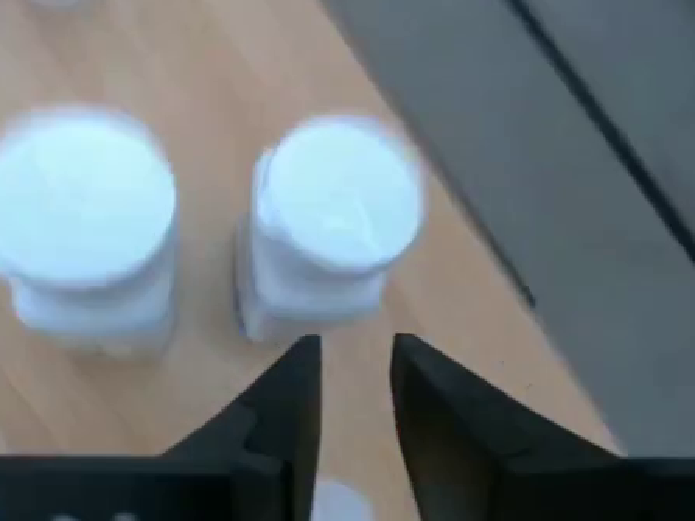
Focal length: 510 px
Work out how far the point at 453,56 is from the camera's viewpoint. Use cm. 126.9 centimetres or so.
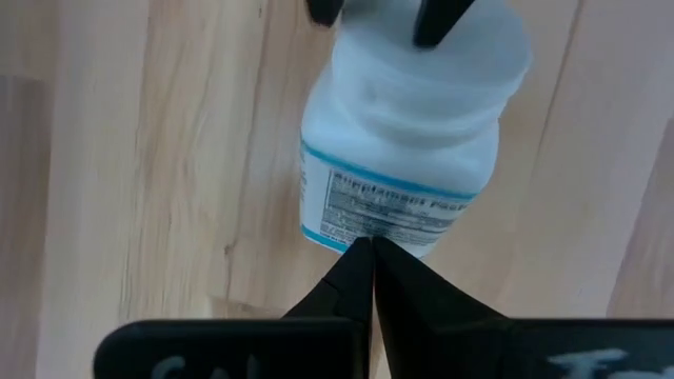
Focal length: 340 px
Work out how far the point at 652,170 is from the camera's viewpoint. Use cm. 13.0 centimetres or so.
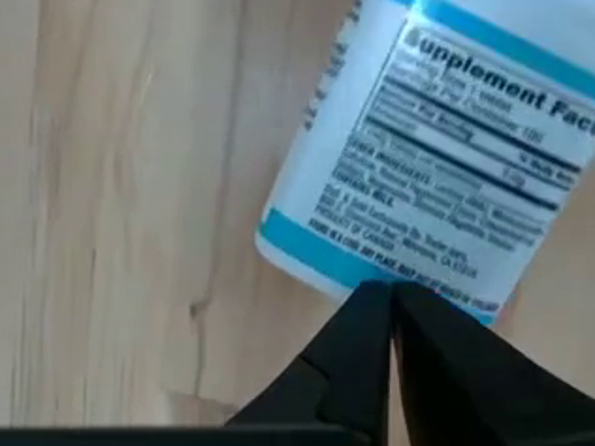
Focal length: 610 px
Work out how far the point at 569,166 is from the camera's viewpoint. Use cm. 9.6 centimetres or so.
